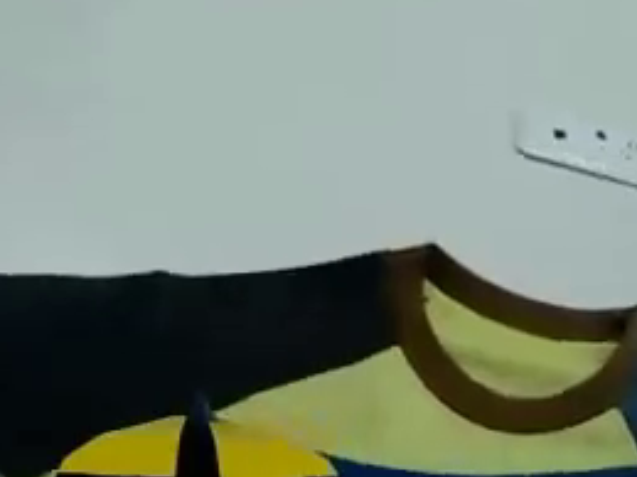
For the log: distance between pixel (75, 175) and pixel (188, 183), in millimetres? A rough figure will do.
93 millimetres

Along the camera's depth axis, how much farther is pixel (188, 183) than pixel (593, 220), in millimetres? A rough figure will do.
48 millimetres

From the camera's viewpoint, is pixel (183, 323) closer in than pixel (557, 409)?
no

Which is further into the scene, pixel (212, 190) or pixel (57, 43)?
pixel (57, 43)

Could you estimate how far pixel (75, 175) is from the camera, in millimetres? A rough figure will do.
346 millimetres

